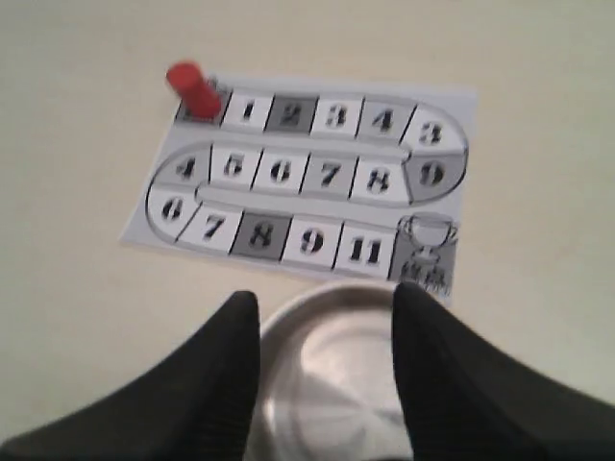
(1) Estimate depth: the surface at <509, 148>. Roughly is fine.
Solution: Close to 0.41m.
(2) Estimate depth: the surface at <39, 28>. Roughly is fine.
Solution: Close to 0.60m.
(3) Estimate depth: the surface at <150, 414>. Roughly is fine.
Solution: Close to 0.06m.
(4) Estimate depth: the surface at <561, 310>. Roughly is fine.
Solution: Close to 0.35m.
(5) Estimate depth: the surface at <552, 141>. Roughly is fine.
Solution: Close to 0.41m.
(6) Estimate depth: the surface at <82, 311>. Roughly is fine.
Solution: Close to 0.42m.
